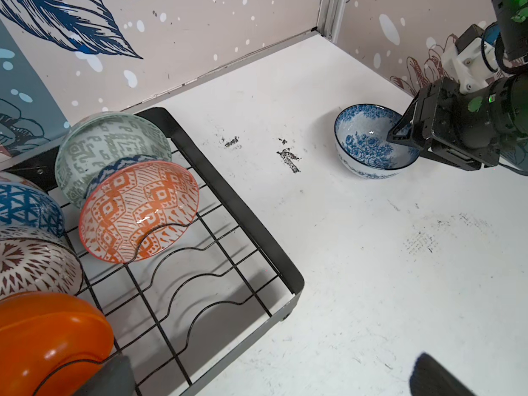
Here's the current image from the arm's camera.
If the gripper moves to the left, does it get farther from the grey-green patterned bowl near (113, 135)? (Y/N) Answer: N.
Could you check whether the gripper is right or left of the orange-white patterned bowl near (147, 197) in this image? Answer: Right.
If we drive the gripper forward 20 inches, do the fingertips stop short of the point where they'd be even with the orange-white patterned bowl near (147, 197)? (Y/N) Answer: N.
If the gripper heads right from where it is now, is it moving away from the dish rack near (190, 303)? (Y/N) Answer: Y.
